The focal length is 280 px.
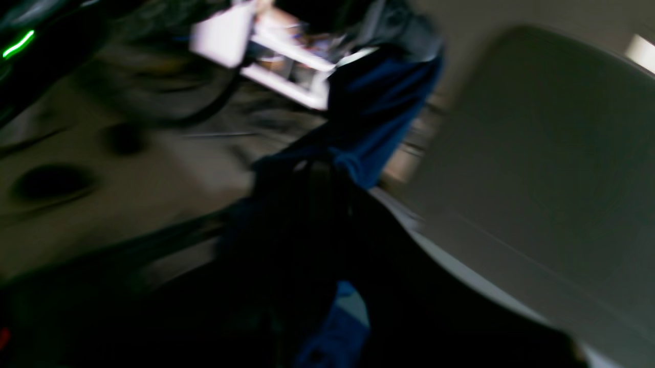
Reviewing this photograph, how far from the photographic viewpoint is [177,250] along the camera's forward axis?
17.06 inches

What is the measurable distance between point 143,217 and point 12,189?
0.190 meters

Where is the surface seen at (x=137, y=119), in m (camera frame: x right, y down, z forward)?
(-0.426, -0.147, 0.626)

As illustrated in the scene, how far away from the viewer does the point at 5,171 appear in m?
0.435

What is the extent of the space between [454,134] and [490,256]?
0.268m

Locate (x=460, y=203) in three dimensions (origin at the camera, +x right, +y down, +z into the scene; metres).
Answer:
(0.276, 0.039, 0.582)

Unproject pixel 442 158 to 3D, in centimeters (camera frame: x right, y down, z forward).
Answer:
(23.4, -5.4, 57.2)

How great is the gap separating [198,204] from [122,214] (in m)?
0.114

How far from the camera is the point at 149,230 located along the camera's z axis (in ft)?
1.457

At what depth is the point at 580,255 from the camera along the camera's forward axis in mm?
483

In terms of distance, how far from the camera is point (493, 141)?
50.7 centimetres

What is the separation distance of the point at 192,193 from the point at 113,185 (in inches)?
4.96

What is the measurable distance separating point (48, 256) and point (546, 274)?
2.658 ft

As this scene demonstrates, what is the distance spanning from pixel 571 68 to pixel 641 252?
0.307 meters

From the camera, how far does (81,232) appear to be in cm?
41.1

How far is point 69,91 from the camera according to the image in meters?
0.622

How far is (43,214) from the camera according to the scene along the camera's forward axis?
0.412 meters

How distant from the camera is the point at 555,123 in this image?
0.444 m
